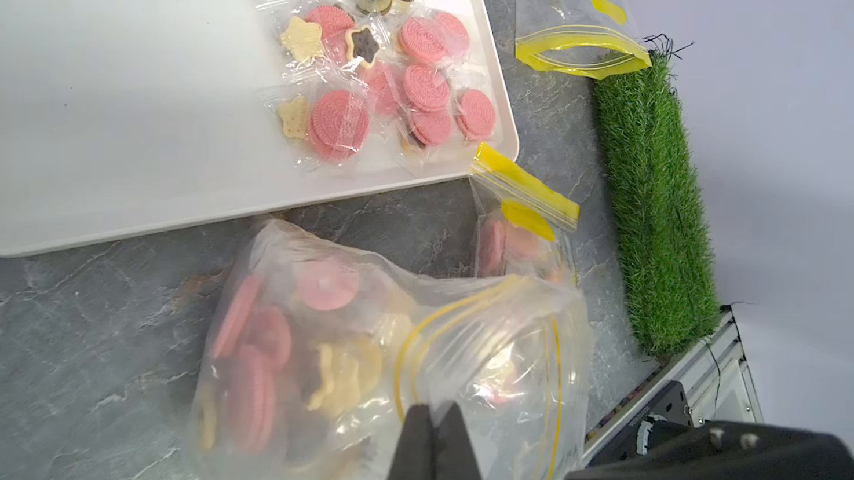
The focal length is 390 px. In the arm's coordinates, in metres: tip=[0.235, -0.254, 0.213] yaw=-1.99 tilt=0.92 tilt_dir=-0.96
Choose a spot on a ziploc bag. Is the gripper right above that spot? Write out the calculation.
Ziploc bag: at (576, 33)
Spot straight below the gripper: (254, 364)
Offset right in the picture ≈ 0.281 m
Offset up in the picture ≈ 0.310 m
Picture right, in the arm's axes = (cos(yaw), sin(yaw)) = (cos(-1.99), sin(-1.99)) = (-0.407, -0.913)
Picture up, in the arm's axes = (-sin(yaw), cos(yaw)) = (0.913, -0.407)
Move = offset right × picture right + offset up × picture up = 0.281 × (-0.407, -0.913) + 0.310 × (0.913, -0.407) = (0.169, -0.383) m
New position = tip + move = (0.235, -0.254) + (0.169, -0.383) = (0.404, -0.637) m
Length of the move = √(0.169² + (-0.383)²) = 0.419 m
Lined up (within 0.02 m)? 0.419 ≥ 0.02, so no
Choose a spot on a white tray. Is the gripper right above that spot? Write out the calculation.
White tray: at (85, 57)
Spot straight below the gripper: (254, 364)
Offset right in the picture ≈ -0.112 m
Offset up in the picture ≈ 0.163 m
Picture right, in the arm's axes = (cos(yaw), sin(yaw)) = (cos(-1.99), sin(-1.99)) = (-0.407, -0.913)
Picture up, in the arm's axes = (-sin(yaw), cos(yaw)) = (0.913, -0.407)
Move = offset right × picture right + offset up × picture up = -0.112 × (-0.407, -0.913) + 0.163 × (0.913, -0.407) = (0.194, 0.036) m
New position = tip + move = (0.235, -0.254) + (0.194, 0.036) = (0.429, -0.218) m
Length of the move = √(0.194² + 0.036²) = 0.197 m
Lined up (within 0.02 m)? 0.197 ≥ 0.02, so no
